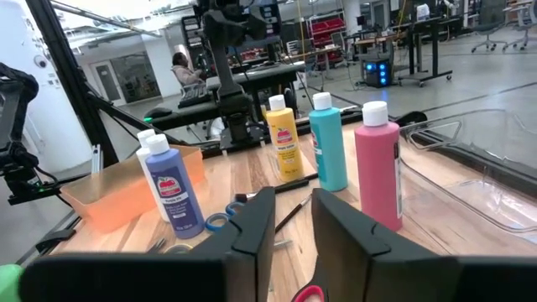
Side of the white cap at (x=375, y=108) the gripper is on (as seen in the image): left
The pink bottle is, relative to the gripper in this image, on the right.
